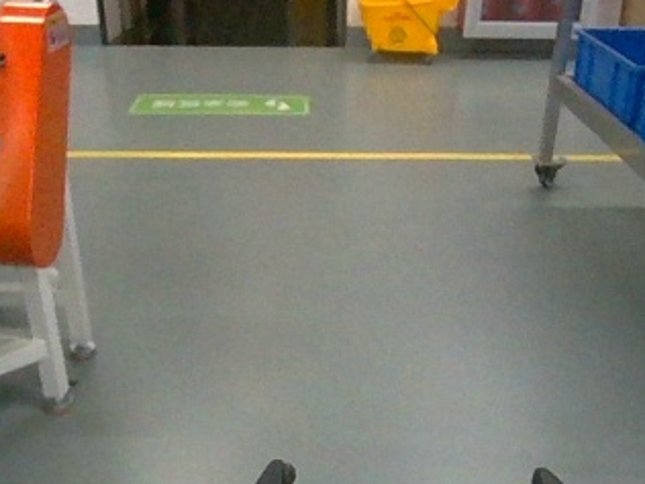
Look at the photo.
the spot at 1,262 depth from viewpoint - 1.38 metres
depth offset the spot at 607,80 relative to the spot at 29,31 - 1.02 metres
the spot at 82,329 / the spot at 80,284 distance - 0.11 metres
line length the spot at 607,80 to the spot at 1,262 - 1.75 metres
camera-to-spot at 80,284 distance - 1.86 metres
